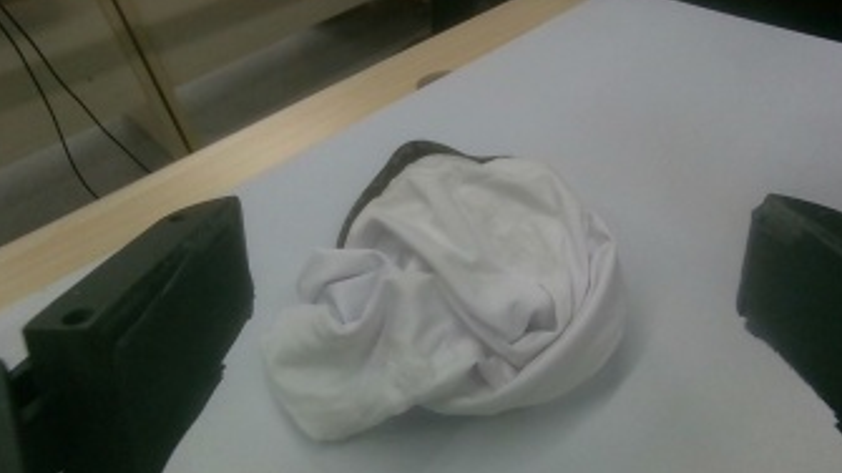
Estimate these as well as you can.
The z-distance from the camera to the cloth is 24.6 centimeters.
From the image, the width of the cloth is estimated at 16.1 centimeters.
